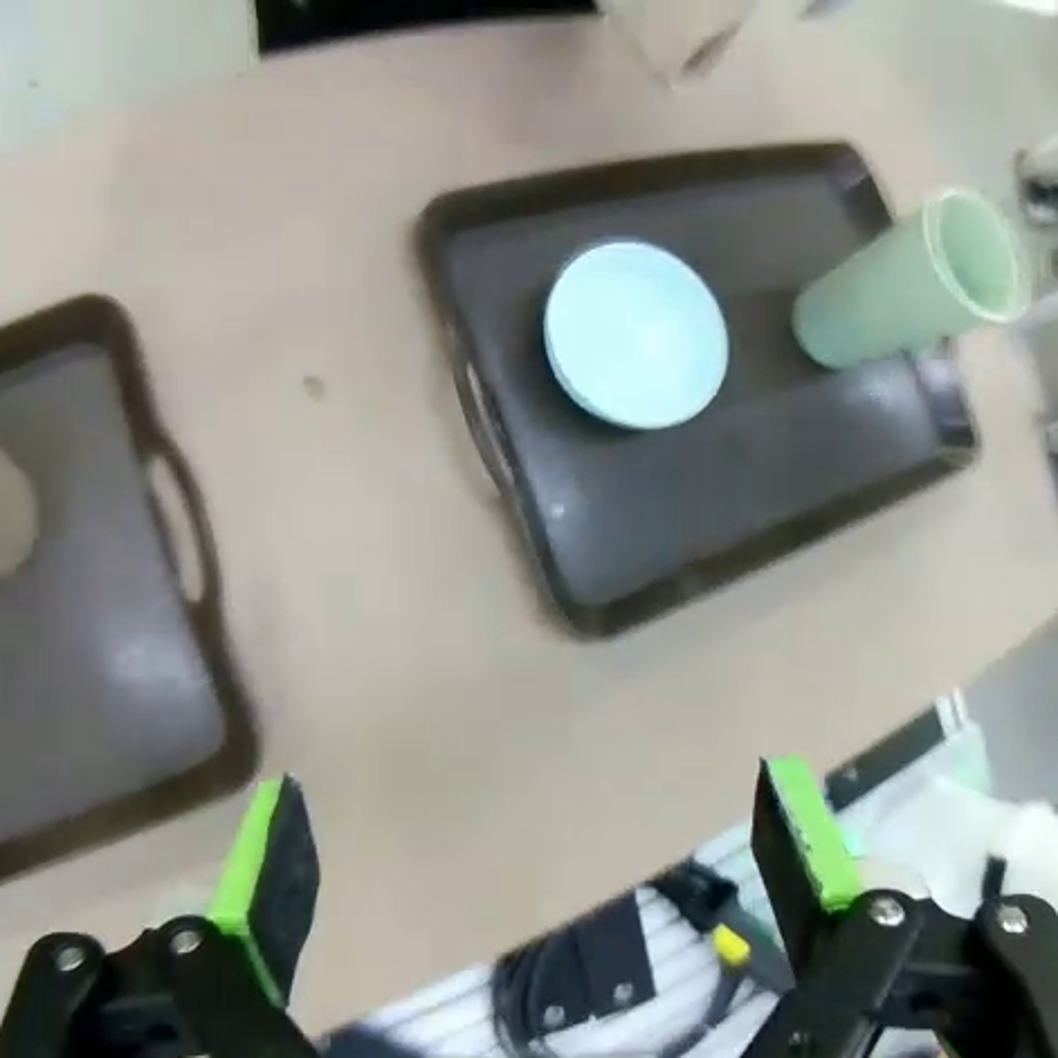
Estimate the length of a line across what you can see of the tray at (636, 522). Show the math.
True span ≈ 29.1 cm
Edge pixels: (611, 165), (782, 554)
Apparent span = √((782 - 611)² + (554 - 165)²) = 425 px
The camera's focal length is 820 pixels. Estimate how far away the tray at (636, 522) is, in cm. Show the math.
Depth = focal length × true span / apparent span = 820 × 29.1 / 425 = 56.1 cm
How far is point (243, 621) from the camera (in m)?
0.428
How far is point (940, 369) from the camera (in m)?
0.620
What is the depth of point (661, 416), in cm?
46.9
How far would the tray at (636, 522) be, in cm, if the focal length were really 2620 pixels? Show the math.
Depth = focal length × true span / apparent span = 2620 × 29.1 / 425 = 179.4 cm
